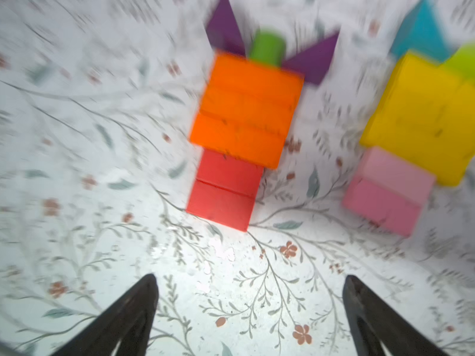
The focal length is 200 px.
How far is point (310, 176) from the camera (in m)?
0.199
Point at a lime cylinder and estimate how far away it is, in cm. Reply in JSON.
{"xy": [473, 60], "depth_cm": 17.0}
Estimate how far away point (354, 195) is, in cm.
18.1
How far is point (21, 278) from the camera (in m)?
0.204
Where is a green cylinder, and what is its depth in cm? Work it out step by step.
Position in the image: (268, 46)
Edges: (252, 42), (284, 53)
Size in the image = sqrt((284 - 252)^2 + (53 - 42)^2) = 34 px
Actual size: about 3.3 cm
Depth = focal length * actual size / size in the image = 200 * 3.3 / 34 = 19.4 cm
